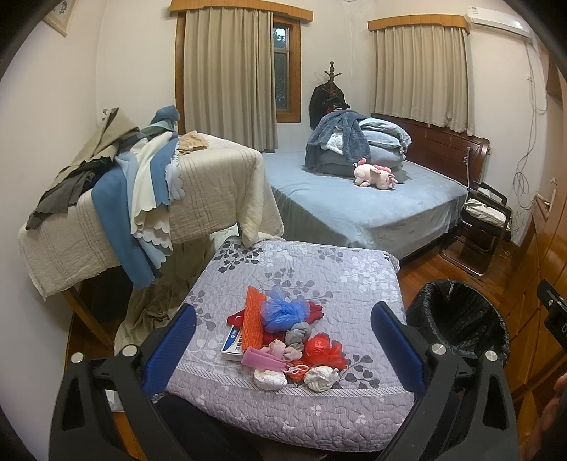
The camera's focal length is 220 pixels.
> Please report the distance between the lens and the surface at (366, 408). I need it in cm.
I'd estimate 29.6 centimetres.
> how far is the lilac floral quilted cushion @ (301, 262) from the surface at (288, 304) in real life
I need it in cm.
They're about 23.9 centimetres apart.
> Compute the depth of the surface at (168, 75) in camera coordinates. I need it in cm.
That's 163.6 centimetres.
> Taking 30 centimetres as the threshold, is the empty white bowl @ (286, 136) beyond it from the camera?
I'd need a view that shows the empty white bowl, and this one doesn't.
